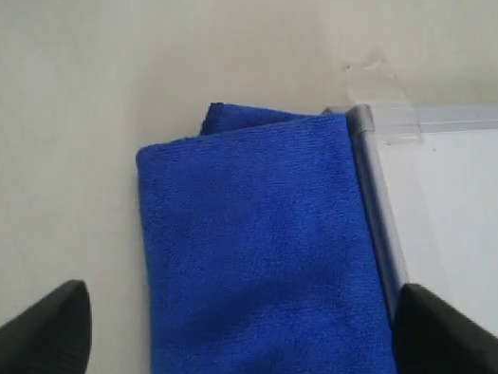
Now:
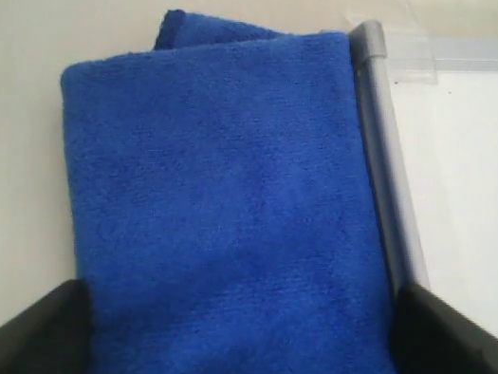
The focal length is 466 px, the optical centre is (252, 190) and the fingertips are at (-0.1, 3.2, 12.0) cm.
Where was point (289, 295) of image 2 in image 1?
[308, 313]
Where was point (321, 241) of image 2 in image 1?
[330, 272]
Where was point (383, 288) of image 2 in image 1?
[381, 307]
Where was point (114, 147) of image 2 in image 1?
[176, 206]
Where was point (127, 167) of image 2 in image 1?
[186, 220]
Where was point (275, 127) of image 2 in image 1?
[293, 186]
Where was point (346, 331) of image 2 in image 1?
[352, 340]
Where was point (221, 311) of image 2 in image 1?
[257, 325]
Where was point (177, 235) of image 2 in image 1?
[223, 269]
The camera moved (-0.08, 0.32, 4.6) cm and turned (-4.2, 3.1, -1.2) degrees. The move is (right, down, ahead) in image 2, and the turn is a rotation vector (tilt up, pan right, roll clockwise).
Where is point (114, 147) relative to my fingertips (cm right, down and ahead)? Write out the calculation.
Match in image 1: (176, 206)
Lens distortion: small
With the camera's turn undone = (176, 206) rotated by (4.2, -3.1, 1.2) degrees = (150, 170)
Disparity in x = 150 - 114 = 36 px
Pixels from centre = 150 - 252 = -102 px
Depth = (focal length * move right - pixels from centre * move ahead) / disparity = (466 * (-0.08) - (-102) * 4.6) / 36 = (-37.28 - (-469.2)) / 36 = 431.92 / 36 = 12.0 cm
Right of the camera = (x - centre x) * depth / focal length = (114 - 252) * 12.0 / 466 = -3.6 cm
Down from the camera = (y - centre y) * depth / focal length = (147 - 190) * 12.0 / 466 = -1.1 cm
Offset = (right, down, depth) - fingertips = (-3.6, -1.1, 12.0) - (-0.1, 3.2, 12.0) = (-3.5, -4.3, 0.0) cm
Between the fingers? no
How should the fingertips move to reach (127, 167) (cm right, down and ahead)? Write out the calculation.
Match in image 1: (186, 220)
Lens distortion: small
With the camera's turn undone = (186, 220) rotated by (4.2, -3.1, 1.2) degrees = (160, 184)
Disparity in x = 160 - 127 = 33 px
Pixels from centre = 160 - 252 = -92 px
Depth = (focal length * move right - pixels from centre * move ahead) / disparity = (466 * (-0.08) - (-92) * 4.6) / 33 = (-37.28 - (-423.2)) / 33 = 385.92 / 33 = 11.7 cm
Right of the camera = (x - centre x) * depth / focal length = (127 - 252) * 11.7 / 466 = -3.1 cm
Down from the camera = (y - centre y) * depth / focal length = (167 - 190) * 11.7 / 466 = -0.6 cm
Offset = (right, down, depth) - fingertips = (-3.1, -0.6, 11.7) - (-0.1, 3.2, 12.0) = (-3.0, -3.8, -0.3) cm
Between the fingers? no
